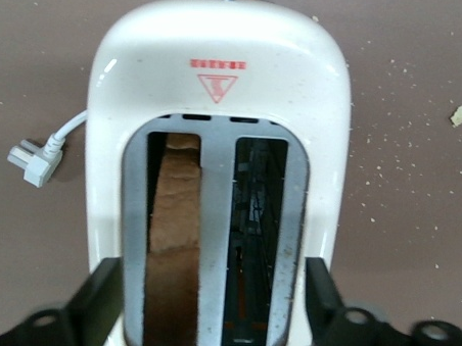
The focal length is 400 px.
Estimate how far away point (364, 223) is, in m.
0.380
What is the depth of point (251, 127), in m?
0.186
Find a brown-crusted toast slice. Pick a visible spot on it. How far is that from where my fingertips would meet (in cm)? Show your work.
Where the fingertips would meet: pixel (213, 272), depth ~ 16.4 cm
Brown-crusted toast slice: pixel (172, 252), depth ~ 14.6 cm
Ahead = object depth - fingertip depth = 14.6 - 16.4 = -1.8 cm
Right of the fingertips ~ -1.4 cm
Down from the fingertips ~ -1.4 cm
Total distance = sqrt(ahead**2 + right**2 + down**2) = sqrt((-1.8)**2 + (-1.4)**2 + (-1.4)**2) = 2.7 cm
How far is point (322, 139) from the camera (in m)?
0.185
